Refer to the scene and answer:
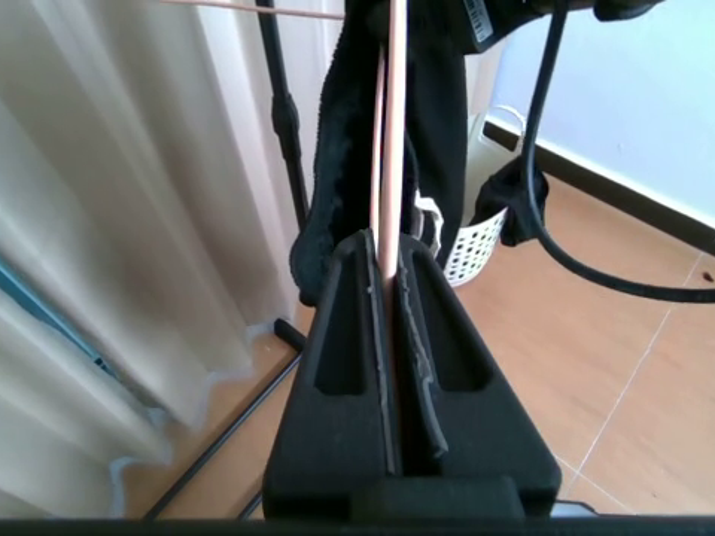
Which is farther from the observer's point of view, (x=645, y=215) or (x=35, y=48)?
(x=645, y=215)

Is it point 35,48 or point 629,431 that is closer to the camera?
point 35,48

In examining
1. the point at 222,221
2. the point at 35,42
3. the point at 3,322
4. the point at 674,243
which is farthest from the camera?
the point at 674,243

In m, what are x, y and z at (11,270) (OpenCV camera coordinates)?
(-0.526, 0.003, 0.718)

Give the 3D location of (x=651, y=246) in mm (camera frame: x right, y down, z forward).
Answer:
(905, -66, 1508)

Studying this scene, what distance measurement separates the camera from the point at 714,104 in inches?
48.42

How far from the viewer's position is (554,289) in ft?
4.710

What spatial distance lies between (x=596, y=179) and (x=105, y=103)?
1.480 metres

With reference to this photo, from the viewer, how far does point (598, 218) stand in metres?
1.596

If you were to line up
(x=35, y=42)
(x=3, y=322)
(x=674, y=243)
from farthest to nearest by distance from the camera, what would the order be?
(x=674, y=243)
(x=3, y=322)
(x=35, y=42)

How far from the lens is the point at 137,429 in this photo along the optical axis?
1108 mm

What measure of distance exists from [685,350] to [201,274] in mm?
1238

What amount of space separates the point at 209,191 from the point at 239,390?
24.52 inches

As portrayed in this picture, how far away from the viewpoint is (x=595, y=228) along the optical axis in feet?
5.146

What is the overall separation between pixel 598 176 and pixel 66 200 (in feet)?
4.968

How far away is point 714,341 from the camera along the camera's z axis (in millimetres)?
1296

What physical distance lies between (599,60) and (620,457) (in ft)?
3.483

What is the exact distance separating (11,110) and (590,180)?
5.219ft

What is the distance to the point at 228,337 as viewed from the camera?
118.2 centimetres

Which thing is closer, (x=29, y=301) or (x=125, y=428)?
(x=29, y=301)

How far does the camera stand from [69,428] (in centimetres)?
101.0

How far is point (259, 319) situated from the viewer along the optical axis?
1322 mm

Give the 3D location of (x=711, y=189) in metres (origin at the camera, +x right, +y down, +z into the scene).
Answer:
(0.987, -0.218, 1.367)
